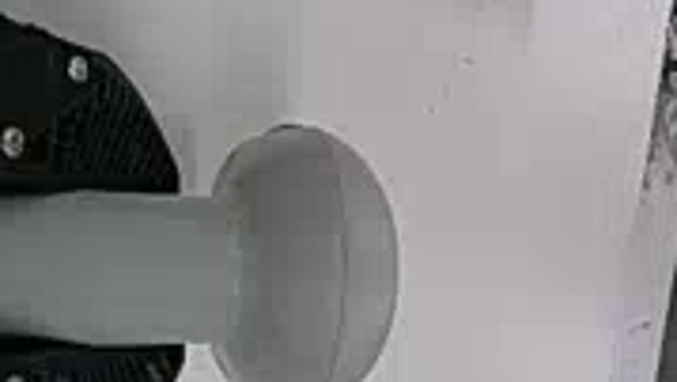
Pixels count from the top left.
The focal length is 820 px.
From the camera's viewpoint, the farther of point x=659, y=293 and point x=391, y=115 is point x=659, y=293.
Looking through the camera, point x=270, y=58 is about 0.28 m away.
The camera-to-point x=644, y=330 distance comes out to 2.45 m.
